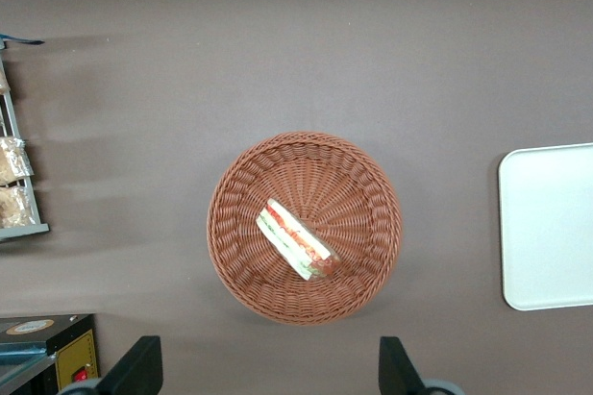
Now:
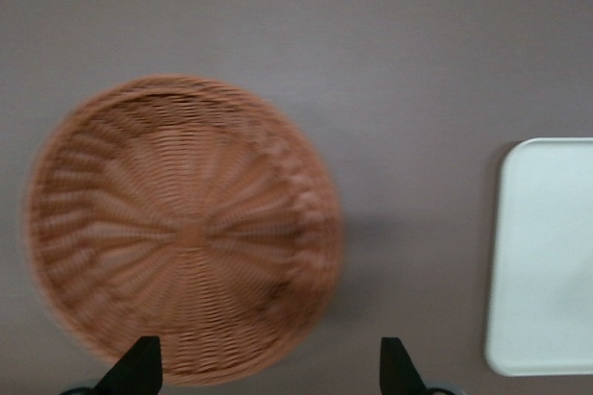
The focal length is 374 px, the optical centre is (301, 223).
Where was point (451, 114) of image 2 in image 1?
[461, 140]
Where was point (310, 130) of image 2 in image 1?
[372, 157]
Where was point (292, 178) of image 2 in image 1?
[366, 187]
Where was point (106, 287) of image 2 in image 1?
[249, 266]
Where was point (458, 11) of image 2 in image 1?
[459, 77]
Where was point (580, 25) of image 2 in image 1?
[536, 79]
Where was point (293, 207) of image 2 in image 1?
[367, 205]
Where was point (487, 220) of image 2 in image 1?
[493, 205]
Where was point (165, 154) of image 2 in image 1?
[284, 179]
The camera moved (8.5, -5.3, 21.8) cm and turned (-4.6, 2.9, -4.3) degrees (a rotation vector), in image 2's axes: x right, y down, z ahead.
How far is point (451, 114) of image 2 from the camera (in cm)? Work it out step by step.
Match in image 1: (461, 140)
Lens distortion: small
Without the rotation = (461, 140) rotated by (4.6, -2.9, 4.3) degrees = (449, 122)
Parallax in y = 122 - 114 = 8 px, too small to triangulate
Estimated depth ~ 38.2 cm
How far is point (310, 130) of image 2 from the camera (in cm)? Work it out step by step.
Match in image 1: (372, 157)
Lens distortion: small
Without the rotation = (372, 157) rotated by (4.6, -2.9, 4.3) degrees = (360, 131)
Parallax in x = 360 - 310 = 50 px
Pixels from centre = 360 - 301 = 59 px
Depth = (focal length * move right - pixels from centre * move ahead) / parallax = (374 * 8.5 - 59 * 21.8) / 50 = (3179 - 1286.2) / 50 = 1892.8 / 50 = 37.9 cm
